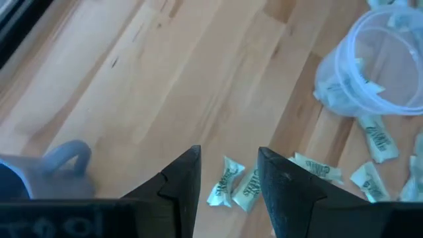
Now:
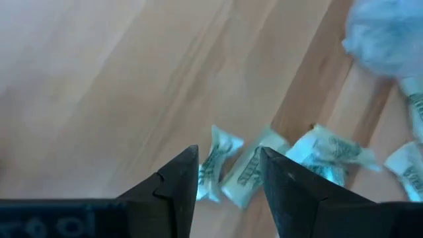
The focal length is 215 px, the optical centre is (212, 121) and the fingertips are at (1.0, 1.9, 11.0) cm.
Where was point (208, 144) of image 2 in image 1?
[222, 168]
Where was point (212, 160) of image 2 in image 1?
[225, 179]
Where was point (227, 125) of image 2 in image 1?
[234, 155]
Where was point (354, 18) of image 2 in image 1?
[320, 76]
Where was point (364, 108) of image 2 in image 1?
[332, 139]
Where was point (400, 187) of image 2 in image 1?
[364, 195]
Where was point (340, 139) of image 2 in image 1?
[314, 162]
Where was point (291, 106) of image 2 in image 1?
[278, 140]
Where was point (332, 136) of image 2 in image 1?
[308, 160]
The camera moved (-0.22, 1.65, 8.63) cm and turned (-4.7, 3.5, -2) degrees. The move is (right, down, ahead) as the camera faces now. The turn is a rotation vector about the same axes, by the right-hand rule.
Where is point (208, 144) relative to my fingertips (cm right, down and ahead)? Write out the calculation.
Match in image 1: (222, 168)
Lens distortion: small
With the camera's turn undone = (222, 168) rotated by (4.7, -3.5, 2) degrees = (207, 150)
Disparity in y = 150 − 144 = 6 px, too small to triangulate
Depth ≈ 16.2 cm
Right of the camera = (x − centre x) × depth / focal length = (208 − 212) × 16.2 / 215 = -0.3 cm
Down from the camera = (y − centre y) × depth / focal length = (144 − 121) × 16.2 / 215 = 1.7 cm
From the fingertips = (right, down, depth) − fingertips = (-0.3, 1.7, 16.2) − (1.0, 1.9, 11.0) = (-1.3, -0.2, 5.2) cm
Between the fingers? no
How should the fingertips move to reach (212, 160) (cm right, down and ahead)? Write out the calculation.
Match in image 1: (225, 179)
Lens distortion: small
With the camera's turn undone = (225, 179) rotated by (4.7, -3.5, 2) degrees = (210, 161)
Disparity in x = 210 − 212 = -2 px, too small to triangulate
Depth ≈ 15.4 cm
Right of the camera = (x − centre x) × depth / focal length = (212 − 212) × 15.4 / 215 = 0.0 cm
Down from the camera = (y − centre y) × depth / focal length = (160 − 121) × 15.4 / 215 = 2.8 cm
From the fingertips = (right, down, depth) − fingertips = (0.0, 2.8, 15.4) − (1.0, 1.9, 11.0) = (-1.0, 0.9, 4.4) cm
Between the fingers? no
